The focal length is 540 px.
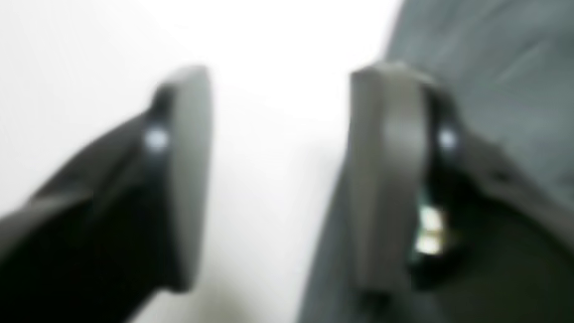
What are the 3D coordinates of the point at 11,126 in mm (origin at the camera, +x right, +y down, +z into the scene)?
(-110, -14, 216)

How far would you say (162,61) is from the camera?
0.655ft

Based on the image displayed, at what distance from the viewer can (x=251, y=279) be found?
0.213 m

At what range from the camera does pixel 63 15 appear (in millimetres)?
203

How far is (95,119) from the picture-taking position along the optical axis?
210 mm

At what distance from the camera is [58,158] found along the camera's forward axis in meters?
0.215

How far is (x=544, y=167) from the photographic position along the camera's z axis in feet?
0.567

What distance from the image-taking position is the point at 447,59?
182mm

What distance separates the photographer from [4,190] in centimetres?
22.2

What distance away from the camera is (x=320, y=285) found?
0.674ft

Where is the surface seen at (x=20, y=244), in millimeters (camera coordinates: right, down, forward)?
(-34, 11, 70)
